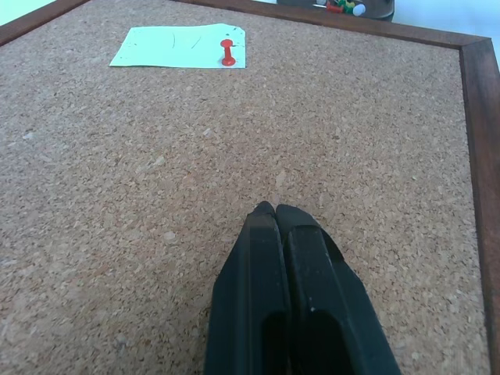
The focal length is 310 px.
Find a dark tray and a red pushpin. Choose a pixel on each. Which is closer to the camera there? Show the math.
Dark tray: at (374, 12), depth ≈ 21.8 cm
Red pushpin: at (227, 55), depth ≈ 17.3 cm
Compare the depths: 17.3 < 21.8
Closer: red pushpin
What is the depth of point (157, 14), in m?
0.215
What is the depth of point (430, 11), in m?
0.232
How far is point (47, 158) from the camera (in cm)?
12.4
